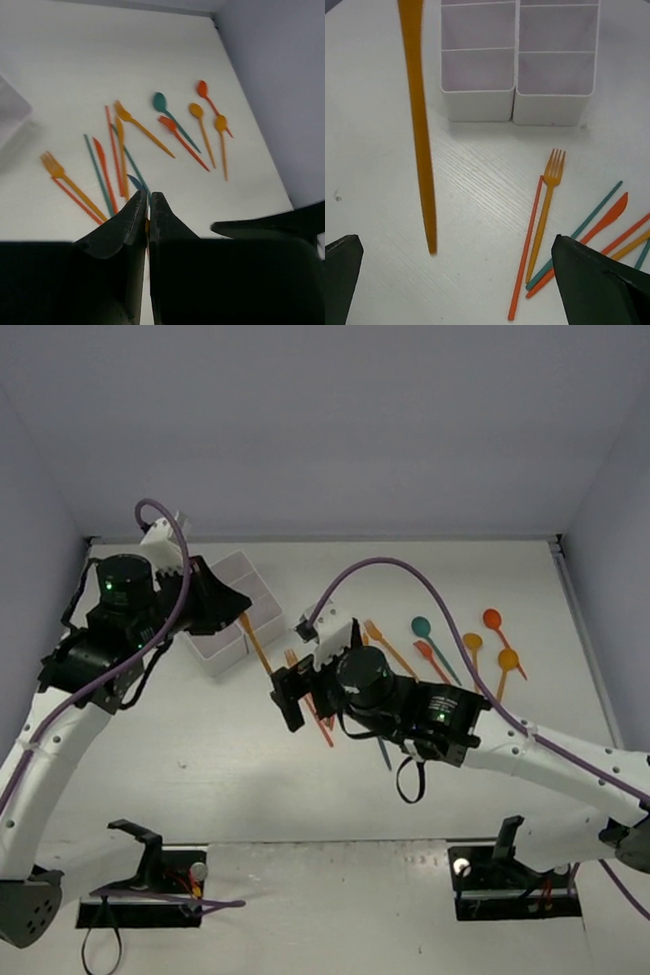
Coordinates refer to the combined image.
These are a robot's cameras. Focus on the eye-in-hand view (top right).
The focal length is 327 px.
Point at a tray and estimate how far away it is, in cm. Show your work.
Pixel: (518, 105)
Edge pixels: (518, 60), (595, 64)
Size in the image = √((595 - 518)² + (64 - 60)²) = 77 px
Real size ≈ 9.2 cm
Depth = focal length · real size / size in the image = 327 · 9.2 / 77 = 39.1 cm
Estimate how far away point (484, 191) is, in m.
0.433
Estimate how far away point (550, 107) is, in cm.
41.4
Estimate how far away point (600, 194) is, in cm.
41.8
